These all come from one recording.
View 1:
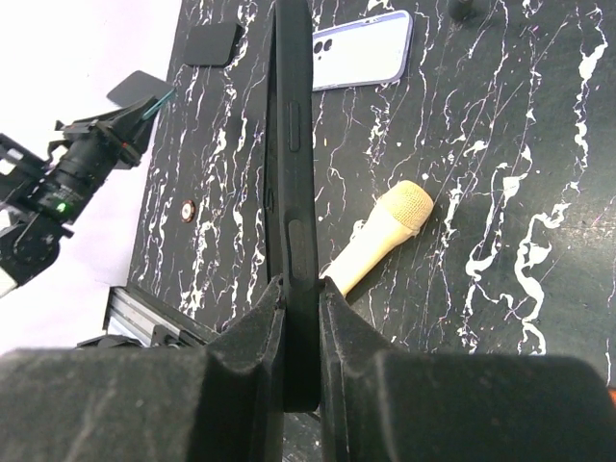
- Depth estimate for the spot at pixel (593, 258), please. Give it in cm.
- 28.0 centimeters
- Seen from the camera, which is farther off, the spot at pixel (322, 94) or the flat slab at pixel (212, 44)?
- The flat slab at pixel (212, 44)
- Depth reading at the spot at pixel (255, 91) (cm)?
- 56.7 centimeters
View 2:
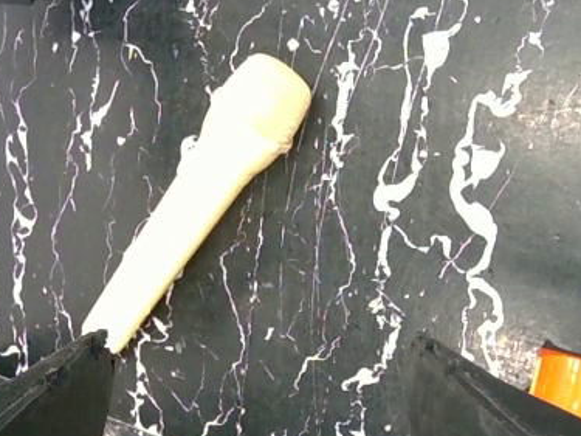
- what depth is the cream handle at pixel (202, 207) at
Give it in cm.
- 34.1 centimeters
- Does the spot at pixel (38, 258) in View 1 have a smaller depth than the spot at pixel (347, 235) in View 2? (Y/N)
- N
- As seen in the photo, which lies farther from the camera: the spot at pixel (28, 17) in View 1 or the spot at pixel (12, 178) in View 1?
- The spot at pixel (28, 17) in View 1
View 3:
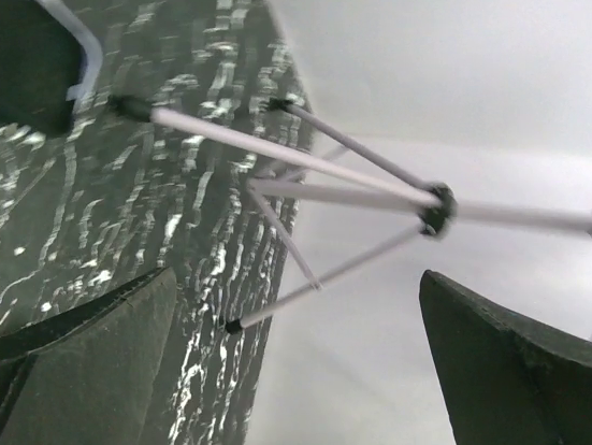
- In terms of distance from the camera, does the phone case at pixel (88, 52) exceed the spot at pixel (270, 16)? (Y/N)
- N
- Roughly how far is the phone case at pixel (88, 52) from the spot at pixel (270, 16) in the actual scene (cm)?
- 36.2 centimeters
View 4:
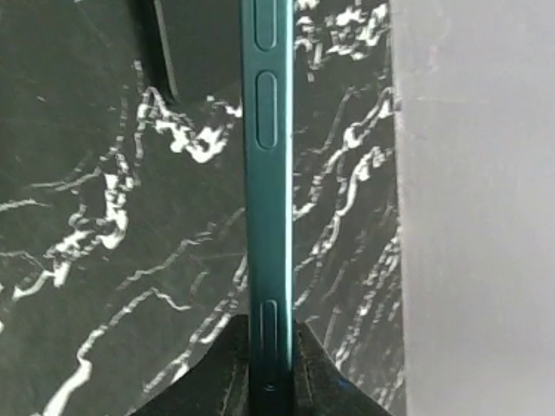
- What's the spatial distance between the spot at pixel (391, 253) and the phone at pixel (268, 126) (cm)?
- 51.8 centimeters
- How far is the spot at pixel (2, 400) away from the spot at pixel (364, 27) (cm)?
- 35.8 centimeters
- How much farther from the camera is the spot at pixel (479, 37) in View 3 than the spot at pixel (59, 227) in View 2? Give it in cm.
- 13.8 centimeters
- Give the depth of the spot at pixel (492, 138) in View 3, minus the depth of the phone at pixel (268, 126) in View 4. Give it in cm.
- 69.4 centimeters
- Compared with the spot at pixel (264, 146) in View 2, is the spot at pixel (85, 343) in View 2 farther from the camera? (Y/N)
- N
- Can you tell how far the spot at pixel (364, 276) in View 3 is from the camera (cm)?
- 78.1 centimeters
